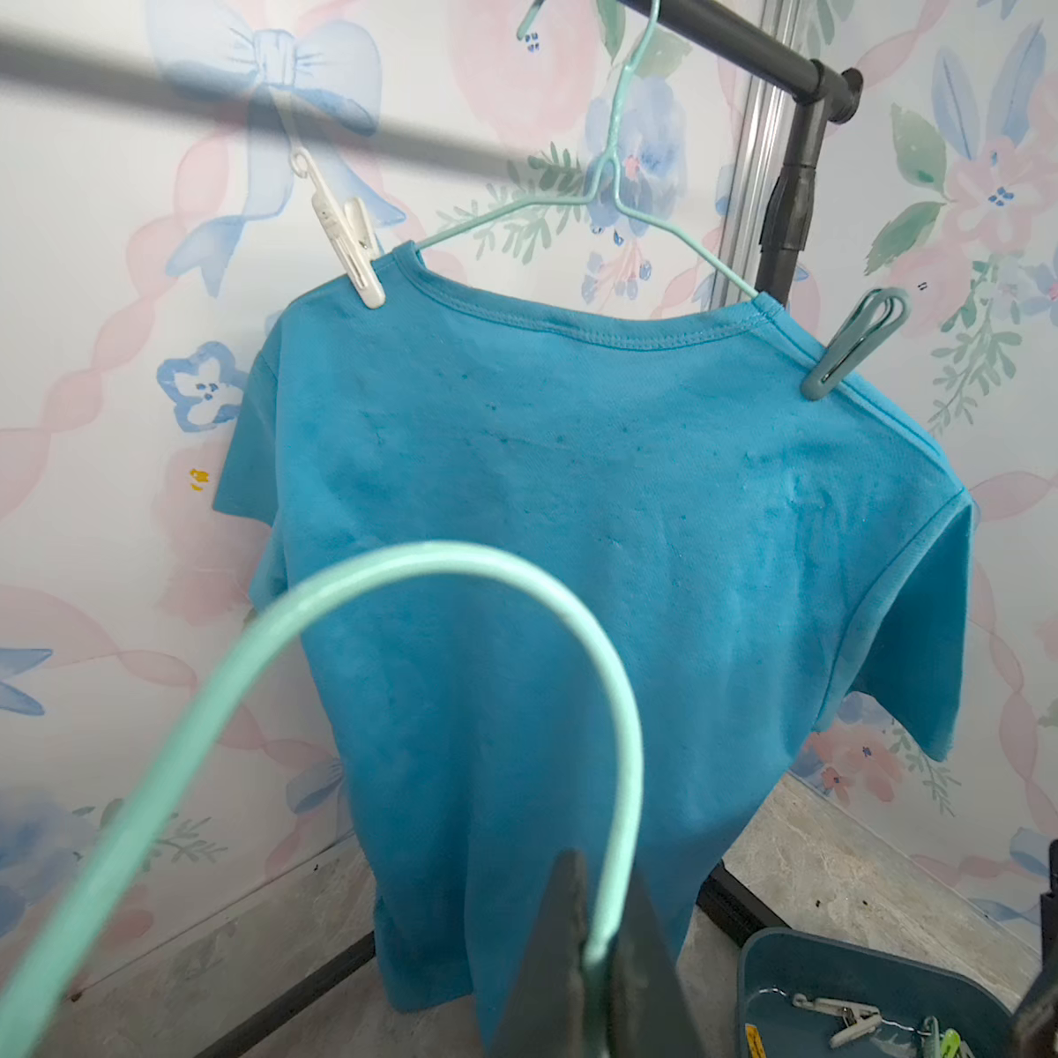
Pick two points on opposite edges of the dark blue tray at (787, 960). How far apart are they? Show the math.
Physical size ≈ 22.0 cm
Edge pixels: (738, 993), (989, 993)
Size in the image = 989 - 738 = 251 px
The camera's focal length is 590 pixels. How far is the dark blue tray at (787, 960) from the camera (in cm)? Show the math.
Distance = focal length · physical size / size in the image = 590 · 22.0 / 251 = 51.7 cm
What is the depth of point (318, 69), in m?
0.405
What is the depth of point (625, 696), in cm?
8.3
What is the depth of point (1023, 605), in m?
0.622
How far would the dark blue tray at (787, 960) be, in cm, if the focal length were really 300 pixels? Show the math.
Distance = focal length · physical size / size in the image = 300 · 22.0 / 251 = 26.3 cm
